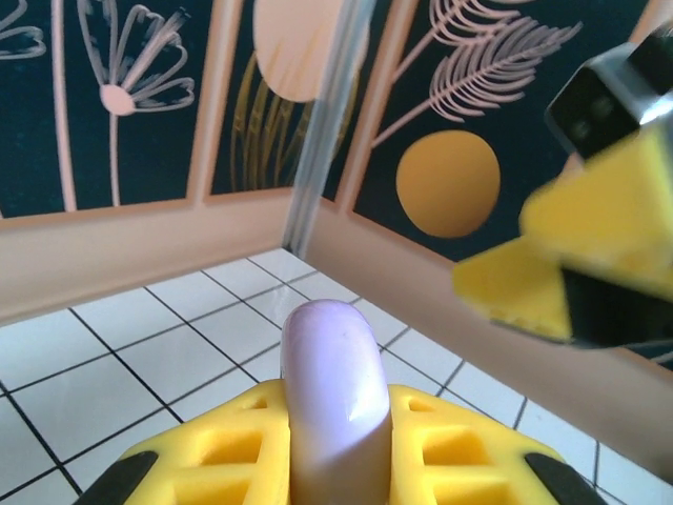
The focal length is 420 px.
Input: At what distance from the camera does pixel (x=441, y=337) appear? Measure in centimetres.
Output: about 73.9 centimetres
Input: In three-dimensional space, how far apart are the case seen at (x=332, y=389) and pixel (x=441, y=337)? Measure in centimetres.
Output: about 70.3 centimetres
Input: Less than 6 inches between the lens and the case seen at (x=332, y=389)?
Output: yep
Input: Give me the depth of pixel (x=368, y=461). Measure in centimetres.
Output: about 6.9 centimetres
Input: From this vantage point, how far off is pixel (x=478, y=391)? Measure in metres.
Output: about 0.589 metres
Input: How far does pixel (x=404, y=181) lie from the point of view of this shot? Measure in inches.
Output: about 28.9 inches
